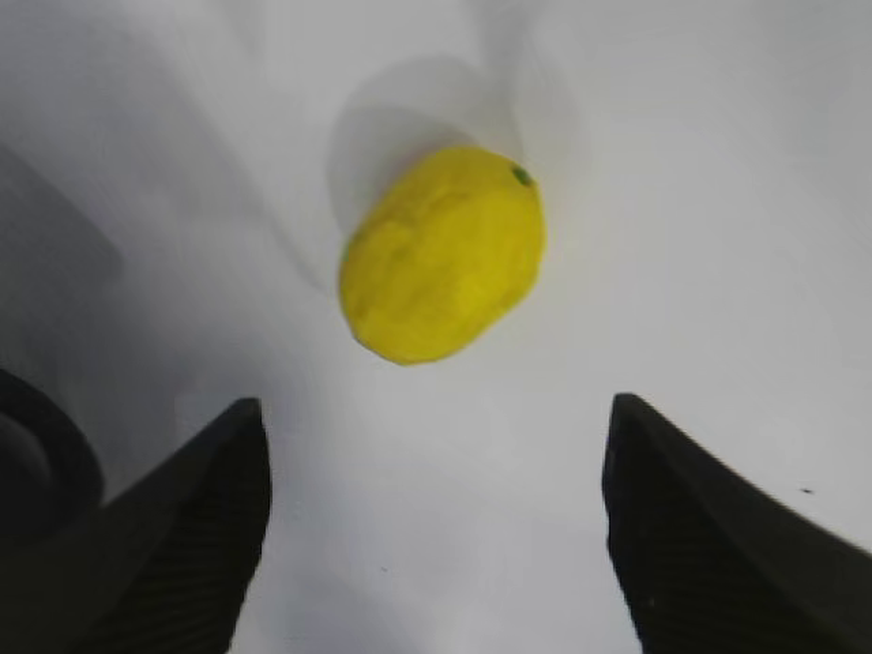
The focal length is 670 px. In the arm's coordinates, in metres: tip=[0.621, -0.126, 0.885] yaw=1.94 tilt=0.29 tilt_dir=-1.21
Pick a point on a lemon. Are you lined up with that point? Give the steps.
Lemon: at (444, 255)
Going straight down, the gripper lands at: (490, 317)
Gap right in the picture ≈ -0.012 m
Gap up in the picture ≈ 0.015 m
Picture right, in the arm's axes = (cos(yaw), sin(yaw)) = (cos(1.94), sin(1.94)) = (-0.361, 0.933)
Picture up, in the arm's axes = (-sin(yaw), cos(yaw)) = (-0.933, -0.361)
Move = gap right × picture right + gap up × picture up = -0.012 × (-0.361, 0.933) + 0.015 × (-0.933, -0.361) = (-0.010, -0.017) m
New position = tip + move = (0.621, -0.126) + (-0.010, -0.017) = (0.611, -0.143) m
Distance to move = √((-0.010)² + (-0.017)²) = 0.01972 m
Lined up (within 0.02 m)? 0.01972 < 0.02, so yes
